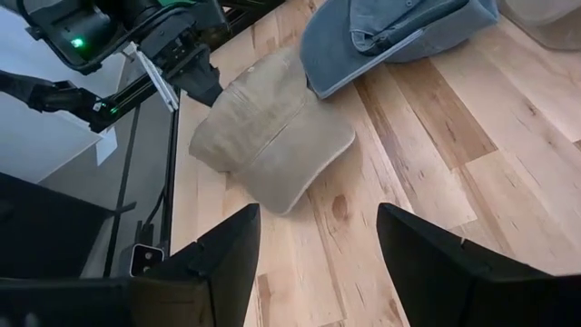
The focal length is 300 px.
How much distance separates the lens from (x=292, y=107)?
0.348 meters

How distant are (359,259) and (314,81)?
0.241m

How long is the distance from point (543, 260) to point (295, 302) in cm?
20.4

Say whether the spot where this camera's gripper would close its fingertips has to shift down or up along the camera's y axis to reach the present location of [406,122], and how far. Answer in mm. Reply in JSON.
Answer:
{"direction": "up", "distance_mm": 63}

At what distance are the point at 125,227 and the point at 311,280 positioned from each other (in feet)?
6.833

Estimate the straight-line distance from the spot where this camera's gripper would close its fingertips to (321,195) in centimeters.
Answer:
21.9

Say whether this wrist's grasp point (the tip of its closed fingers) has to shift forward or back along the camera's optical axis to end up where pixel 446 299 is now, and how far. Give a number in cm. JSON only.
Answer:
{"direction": "back", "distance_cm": 4.2}

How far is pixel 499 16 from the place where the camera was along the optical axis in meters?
0.315

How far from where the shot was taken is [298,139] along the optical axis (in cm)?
32.3

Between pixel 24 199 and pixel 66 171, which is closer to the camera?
pixel 24 199

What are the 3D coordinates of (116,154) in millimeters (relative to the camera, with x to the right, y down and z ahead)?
(-1569, -81, 2567)

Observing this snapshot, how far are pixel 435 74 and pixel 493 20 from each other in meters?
0.068

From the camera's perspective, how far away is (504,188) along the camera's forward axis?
0.241 metres

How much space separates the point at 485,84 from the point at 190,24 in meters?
0.323

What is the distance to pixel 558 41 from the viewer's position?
0.270 meters

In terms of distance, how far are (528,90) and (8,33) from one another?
130.74 inches

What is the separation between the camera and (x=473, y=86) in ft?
0.969

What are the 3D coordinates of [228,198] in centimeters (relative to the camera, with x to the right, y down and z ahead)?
(-9.1, 4.6, 39.7)

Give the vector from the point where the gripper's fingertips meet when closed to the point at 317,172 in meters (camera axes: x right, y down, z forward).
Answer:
(0.011, -0.011, 0.187)

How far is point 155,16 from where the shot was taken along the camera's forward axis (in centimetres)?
32.9

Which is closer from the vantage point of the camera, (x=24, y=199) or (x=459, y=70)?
(x=459, y=70)

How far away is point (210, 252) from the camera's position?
6.8cm

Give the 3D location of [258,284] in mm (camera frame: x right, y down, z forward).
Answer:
(-40, 129, 315)

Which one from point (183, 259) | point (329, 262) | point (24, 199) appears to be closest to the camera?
point (183, 259)

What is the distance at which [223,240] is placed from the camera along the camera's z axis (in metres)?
0.075

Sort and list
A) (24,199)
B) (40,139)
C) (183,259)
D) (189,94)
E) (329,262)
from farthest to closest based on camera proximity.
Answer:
(40,139), (24,199), (189,94), (329,262), (183,259)

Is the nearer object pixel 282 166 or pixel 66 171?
pixel 282 166
